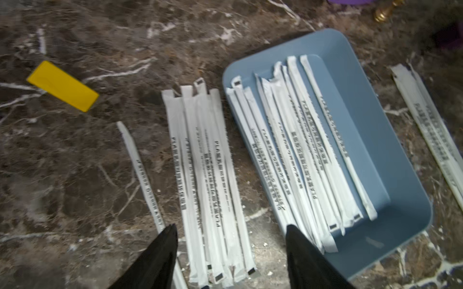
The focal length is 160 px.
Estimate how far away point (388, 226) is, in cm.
21.3
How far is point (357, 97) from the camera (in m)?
0.232
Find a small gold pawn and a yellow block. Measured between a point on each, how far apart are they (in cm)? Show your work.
Small gold pawn: pixel (383, 12), depth: about 27.2 cm
Yellow block: pixel (47, 77), depth: about 18.9 cm
Gap across the image: about 49.2 cm
Depth gap = 27.2 - 18.9 = 8.3 cm
Distance = sqrt(gap across the image^2 + depth gap^2) = sqrt(49.2^2 + 8.3^2) = 49.9 cm
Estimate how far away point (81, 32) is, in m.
0.235
